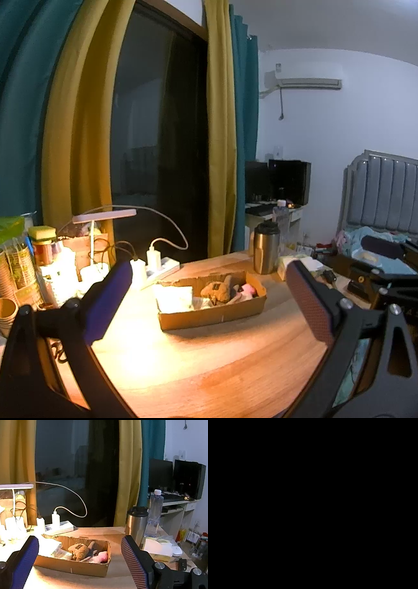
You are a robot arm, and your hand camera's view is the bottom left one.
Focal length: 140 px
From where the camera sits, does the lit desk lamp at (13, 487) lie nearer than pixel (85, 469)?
yes
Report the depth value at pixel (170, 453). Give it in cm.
~188.2 cm
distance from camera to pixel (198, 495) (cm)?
~151.4 cm
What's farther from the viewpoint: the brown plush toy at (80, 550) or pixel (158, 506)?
pixel (158, 506)
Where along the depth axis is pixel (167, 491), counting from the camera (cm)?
~173.6 cm
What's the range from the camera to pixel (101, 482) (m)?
~1.217 m
